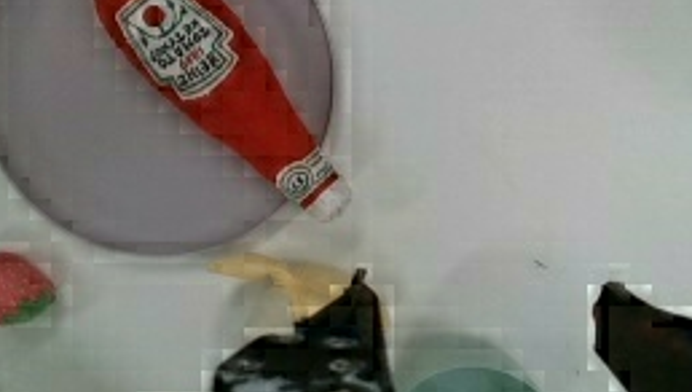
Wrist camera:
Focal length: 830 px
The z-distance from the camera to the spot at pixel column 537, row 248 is 23.0 inches.
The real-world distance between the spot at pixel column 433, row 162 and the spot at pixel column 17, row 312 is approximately 11.8 inches.
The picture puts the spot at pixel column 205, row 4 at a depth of 20.7 inches.
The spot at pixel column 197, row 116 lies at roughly 21.0 inches from the camera.
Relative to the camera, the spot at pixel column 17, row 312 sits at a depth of 21.8 inches.
